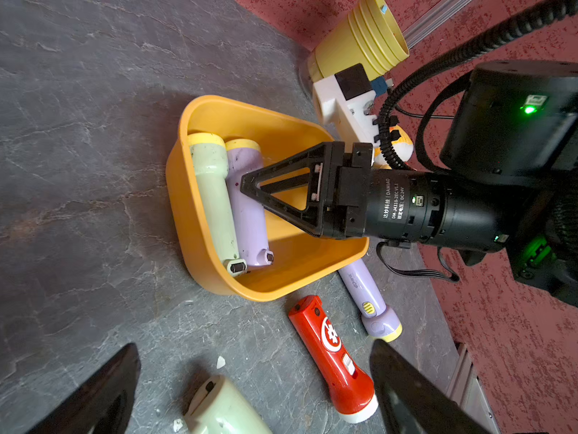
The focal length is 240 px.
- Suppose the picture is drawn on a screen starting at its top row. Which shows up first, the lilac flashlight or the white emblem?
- The lilac flashlight
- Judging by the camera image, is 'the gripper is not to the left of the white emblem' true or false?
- False
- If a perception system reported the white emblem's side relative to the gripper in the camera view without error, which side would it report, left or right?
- Right
